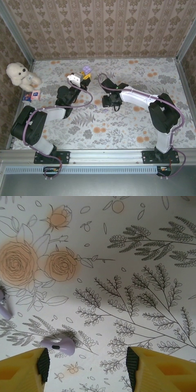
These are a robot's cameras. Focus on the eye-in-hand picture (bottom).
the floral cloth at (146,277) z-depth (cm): 13.2
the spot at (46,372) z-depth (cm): 8.6
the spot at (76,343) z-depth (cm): 14.6
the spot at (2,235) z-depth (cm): 13.4
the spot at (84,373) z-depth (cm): 15.0
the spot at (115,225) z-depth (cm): 12.7
